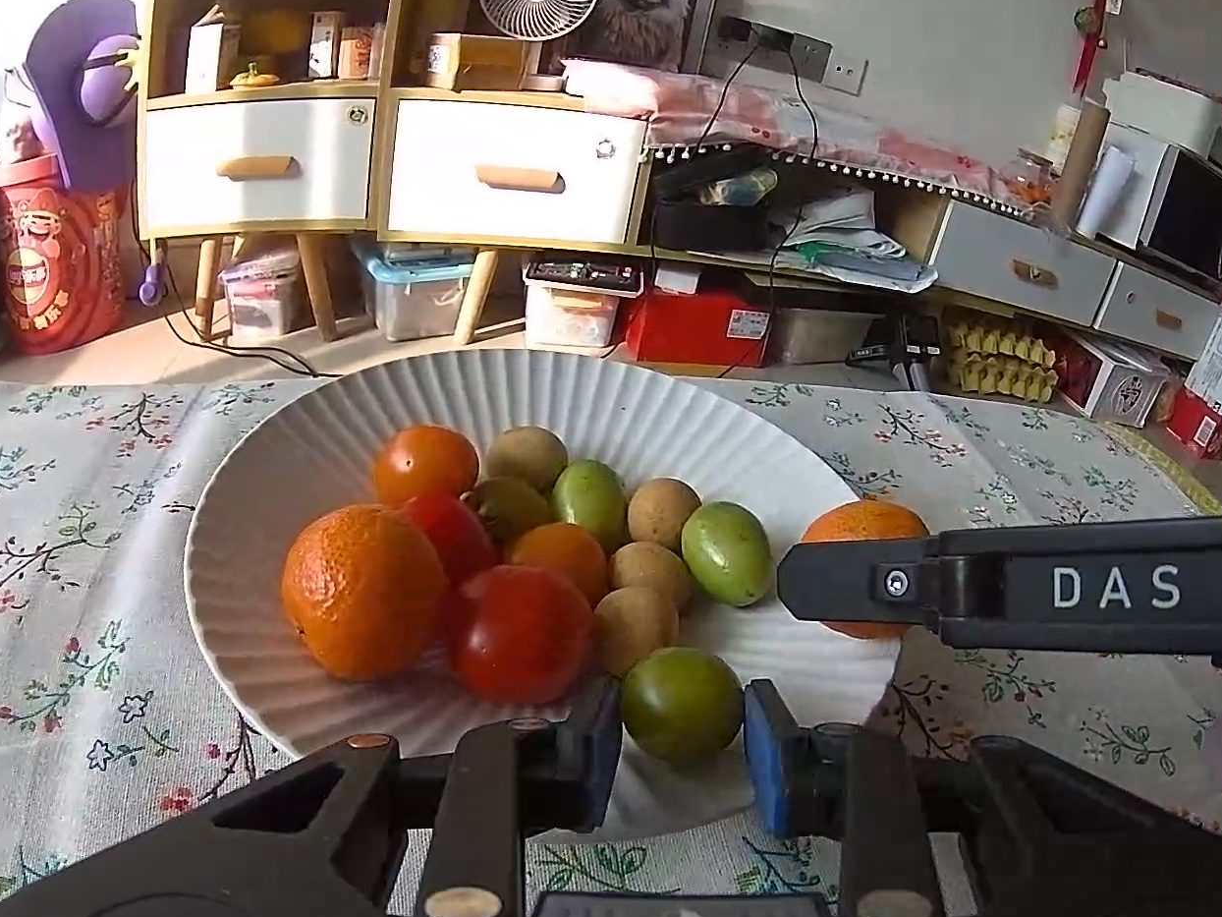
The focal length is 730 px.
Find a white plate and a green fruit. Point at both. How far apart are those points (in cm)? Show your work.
White plate: at (301, 463), depth ≈ 21.1 cm
Green fruit: at (683, 707), depth ≈ 14.5 cm
Gap in the image plane ≈ 13.4 cm
Depth gap = 21.1 − 14.5 = 6.6 cm
Distance = √(gap in the image plane² + depth gap²) = √(13.4² + 6.6²) = 14.9 cm
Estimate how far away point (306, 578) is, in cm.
14.5
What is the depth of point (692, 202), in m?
1.008
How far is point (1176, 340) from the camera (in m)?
1.413
